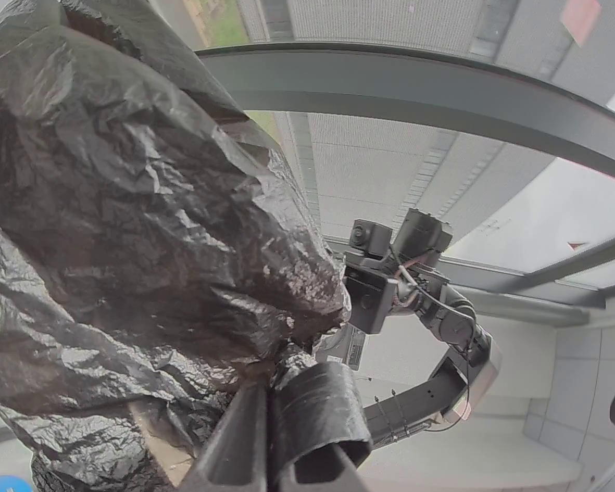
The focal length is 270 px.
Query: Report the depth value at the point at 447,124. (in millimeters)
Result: 522 mm
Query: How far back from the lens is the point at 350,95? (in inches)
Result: 20.0 in
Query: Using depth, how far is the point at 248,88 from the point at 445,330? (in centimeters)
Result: 58.8 cm
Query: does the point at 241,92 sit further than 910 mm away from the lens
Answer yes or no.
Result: No
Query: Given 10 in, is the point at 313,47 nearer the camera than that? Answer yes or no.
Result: No
